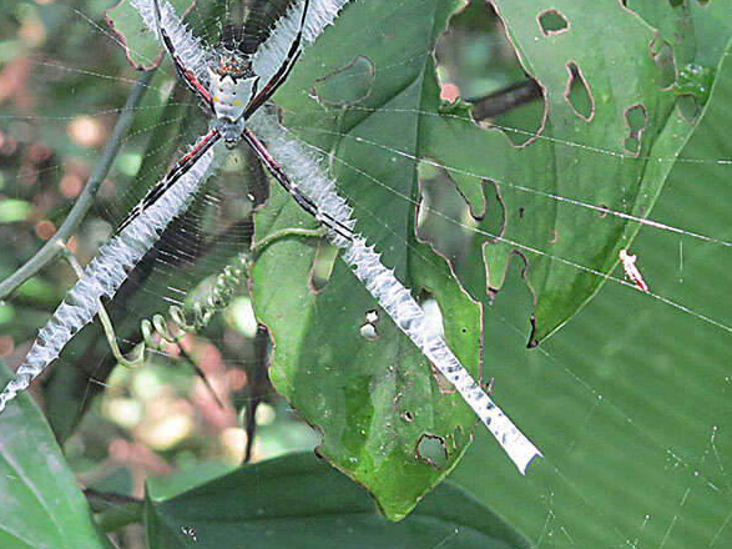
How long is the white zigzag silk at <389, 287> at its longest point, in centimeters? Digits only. 7.1
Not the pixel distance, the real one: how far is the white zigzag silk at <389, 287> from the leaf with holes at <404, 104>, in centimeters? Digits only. 2.9
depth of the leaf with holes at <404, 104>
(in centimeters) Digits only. 22.7
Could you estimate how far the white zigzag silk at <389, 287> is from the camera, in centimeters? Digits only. 22.5
